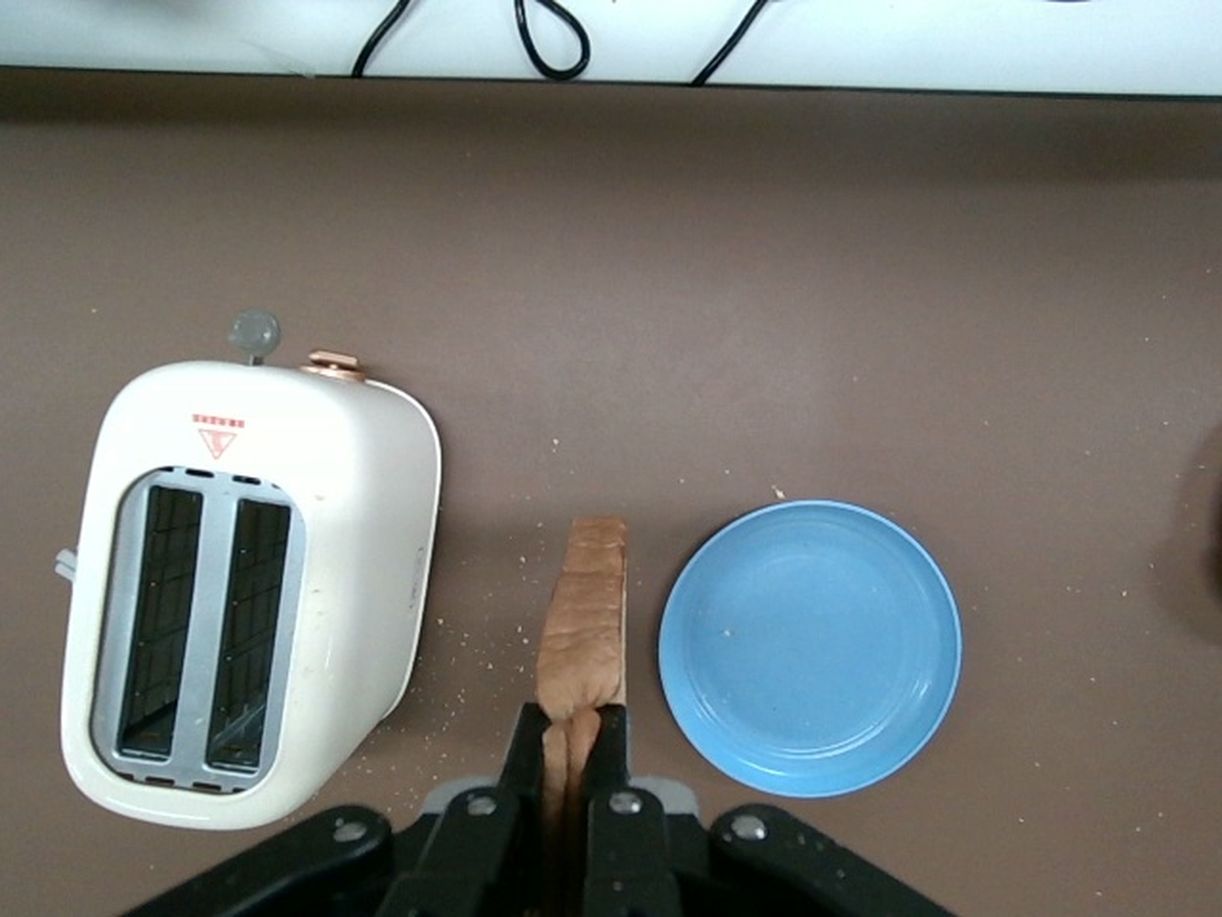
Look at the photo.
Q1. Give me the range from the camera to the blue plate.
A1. ~503 mm.

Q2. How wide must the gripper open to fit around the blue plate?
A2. ~198 mm.

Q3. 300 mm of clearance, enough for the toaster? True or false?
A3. True.

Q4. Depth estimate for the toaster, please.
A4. ~362 mm.

